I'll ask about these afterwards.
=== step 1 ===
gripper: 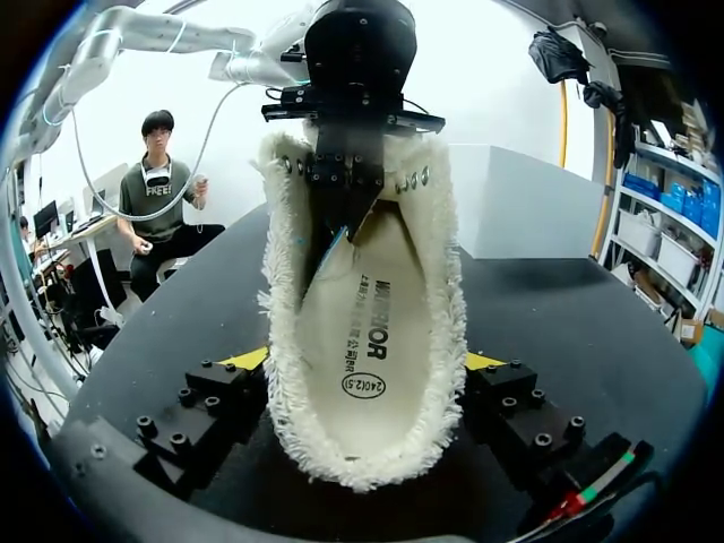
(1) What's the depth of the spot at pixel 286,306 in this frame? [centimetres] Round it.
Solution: 9 cm.
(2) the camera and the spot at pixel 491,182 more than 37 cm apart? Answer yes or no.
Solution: No.
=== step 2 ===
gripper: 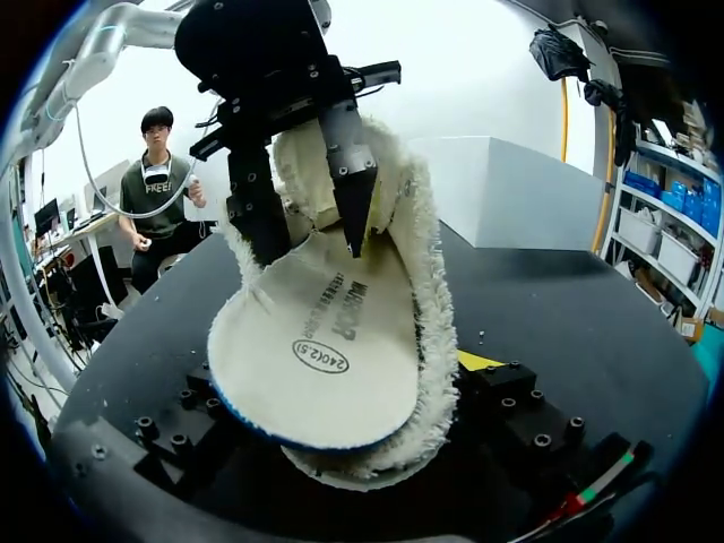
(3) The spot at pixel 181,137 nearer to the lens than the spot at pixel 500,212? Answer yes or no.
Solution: No.
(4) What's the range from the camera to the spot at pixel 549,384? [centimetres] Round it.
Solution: 10 cm.
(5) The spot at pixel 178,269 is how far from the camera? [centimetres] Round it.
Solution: 22 cm.
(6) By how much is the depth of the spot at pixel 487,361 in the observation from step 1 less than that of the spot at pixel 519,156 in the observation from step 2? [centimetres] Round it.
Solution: 14 cm.
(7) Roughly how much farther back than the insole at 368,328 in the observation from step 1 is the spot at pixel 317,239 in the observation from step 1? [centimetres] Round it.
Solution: 3 cm.
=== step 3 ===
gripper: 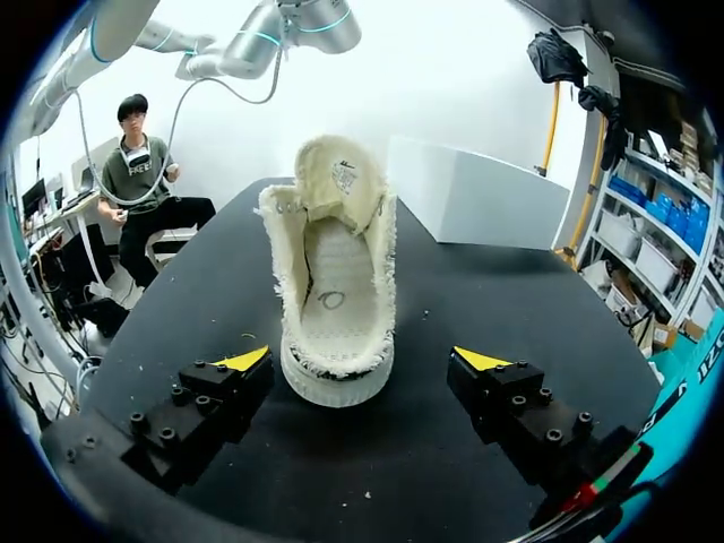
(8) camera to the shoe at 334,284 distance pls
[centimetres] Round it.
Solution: 22 cm.
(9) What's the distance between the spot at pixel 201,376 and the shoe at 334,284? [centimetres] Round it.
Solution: 16 cm.
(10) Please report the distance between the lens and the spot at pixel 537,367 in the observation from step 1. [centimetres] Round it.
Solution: 12 cm.
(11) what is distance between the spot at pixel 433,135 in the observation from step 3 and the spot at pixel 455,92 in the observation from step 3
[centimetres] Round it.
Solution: 35 cm.
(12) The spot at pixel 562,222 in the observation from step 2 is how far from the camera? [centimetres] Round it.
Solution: 27 cm.
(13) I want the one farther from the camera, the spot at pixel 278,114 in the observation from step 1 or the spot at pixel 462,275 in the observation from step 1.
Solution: The spot at pixel 462,275 in the observation from step 1.
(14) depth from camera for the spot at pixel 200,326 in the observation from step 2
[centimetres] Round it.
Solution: 14 cm.
